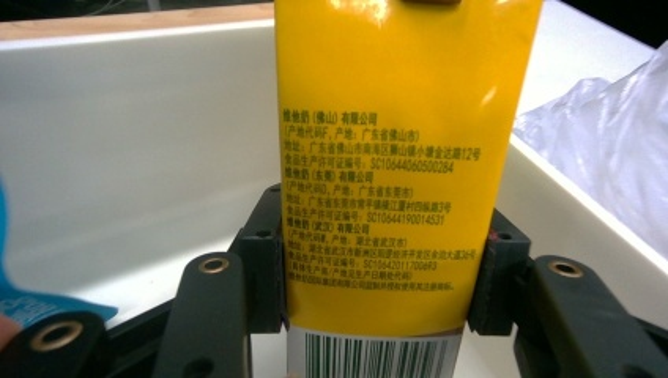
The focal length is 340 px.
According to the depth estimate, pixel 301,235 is 7.1 cm from the camera.
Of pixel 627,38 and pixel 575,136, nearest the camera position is pixel 575,136.
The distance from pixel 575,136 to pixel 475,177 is 14.4 cm.
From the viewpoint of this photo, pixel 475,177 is 6.2 cm away.
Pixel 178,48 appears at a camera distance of 11.3 cm.
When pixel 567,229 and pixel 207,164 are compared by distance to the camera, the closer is pixel 567,229.
